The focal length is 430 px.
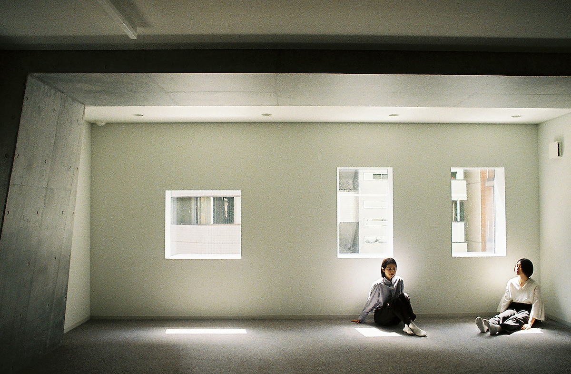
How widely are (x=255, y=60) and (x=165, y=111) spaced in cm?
233

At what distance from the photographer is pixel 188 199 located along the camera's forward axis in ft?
20.9

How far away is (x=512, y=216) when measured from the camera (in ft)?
20.4

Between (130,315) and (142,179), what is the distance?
1902mm

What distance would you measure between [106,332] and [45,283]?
1506 mm

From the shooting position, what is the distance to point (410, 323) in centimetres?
534

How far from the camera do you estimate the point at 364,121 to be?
611 centimetres

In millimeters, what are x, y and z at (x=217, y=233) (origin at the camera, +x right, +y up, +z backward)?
(-991, -674, -6340)

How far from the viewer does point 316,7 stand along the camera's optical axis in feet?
9.29

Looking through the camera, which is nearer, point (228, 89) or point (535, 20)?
point (535, 20)

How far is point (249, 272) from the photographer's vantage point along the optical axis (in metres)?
6.06

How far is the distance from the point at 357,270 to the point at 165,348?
2.75 metres

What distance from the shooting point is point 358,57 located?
3504 mm

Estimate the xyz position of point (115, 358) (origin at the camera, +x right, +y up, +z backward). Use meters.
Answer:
(-1.74, -1.76, -4.45)

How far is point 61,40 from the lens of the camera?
3350 millimetres

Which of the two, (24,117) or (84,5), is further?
(24,117)

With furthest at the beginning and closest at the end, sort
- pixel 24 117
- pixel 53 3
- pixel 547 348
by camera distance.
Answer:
pixel 547 348, pixel 24 117, pixel 53 3

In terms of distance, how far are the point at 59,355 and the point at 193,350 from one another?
4.46ft

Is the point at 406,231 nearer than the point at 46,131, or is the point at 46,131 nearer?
the point at 46,131

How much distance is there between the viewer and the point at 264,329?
18.0 ft

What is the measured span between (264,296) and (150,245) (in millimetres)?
1746

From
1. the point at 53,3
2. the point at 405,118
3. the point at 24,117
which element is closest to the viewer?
the point at 53,3

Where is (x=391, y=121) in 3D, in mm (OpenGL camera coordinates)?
(1504, 929, -6137)
